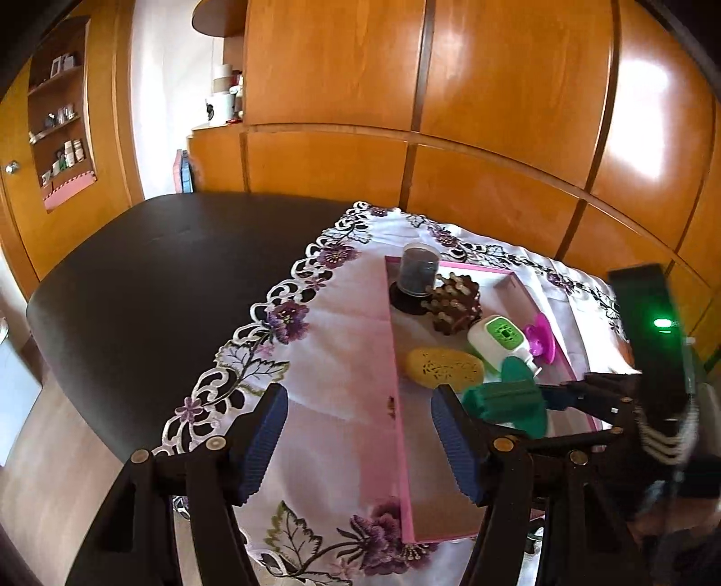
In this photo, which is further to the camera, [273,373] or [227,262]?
[227,262]

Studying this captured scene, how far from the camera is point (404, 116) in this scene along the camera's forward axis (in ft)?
1.384

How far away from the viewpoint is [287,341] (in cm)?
26.7

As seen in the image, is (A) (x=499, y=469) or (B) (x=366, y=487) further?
(B) (x=366, y=487)

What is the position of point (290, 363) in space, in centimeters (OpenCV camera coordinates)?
(-6.2, 4.5, 24.8)

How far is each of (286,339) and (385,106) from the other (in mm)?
463

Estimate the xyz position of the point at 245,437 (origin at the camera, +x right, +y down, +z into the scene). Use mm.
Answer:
(-36, 39, 78)

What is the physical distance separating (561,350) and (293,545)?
12.05 inches

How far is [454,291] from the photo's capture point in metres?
0.261

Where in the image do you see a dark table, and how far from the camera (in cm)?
(157, 279), 33.1 cm

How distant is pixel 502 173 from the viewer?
441 mm

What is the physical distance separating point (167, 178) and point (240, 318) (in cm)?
156.2

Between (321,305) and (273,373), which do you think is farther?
(321,305)

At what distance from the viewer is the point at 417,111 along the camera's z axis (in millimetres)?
408

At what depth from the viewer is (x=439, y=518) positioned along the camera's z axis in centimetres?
15.3

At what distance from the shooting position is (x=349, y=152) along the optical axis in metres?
0.499

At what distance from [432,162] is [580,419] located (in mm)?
494

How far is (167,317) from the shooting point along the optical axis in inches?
11.00
